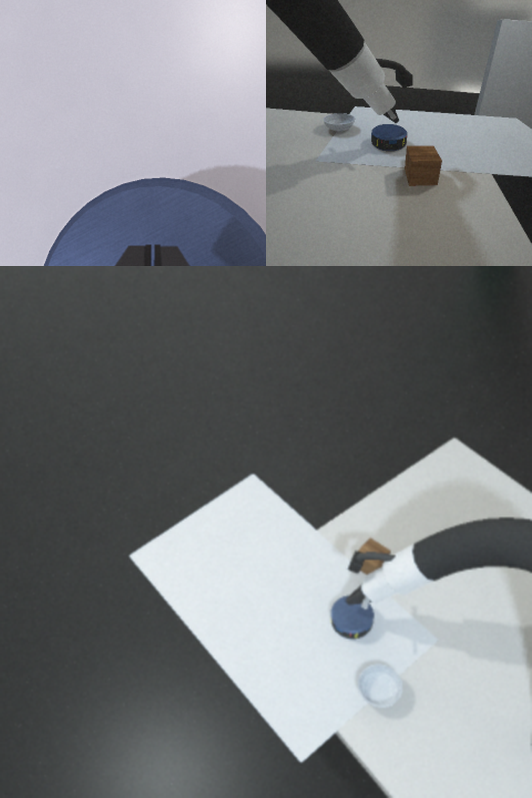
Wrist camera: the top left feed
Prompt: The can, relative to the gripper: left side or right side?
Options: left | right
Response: right

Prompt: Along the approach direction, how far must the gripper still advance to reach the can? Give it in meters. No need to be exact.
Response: 0.02 m

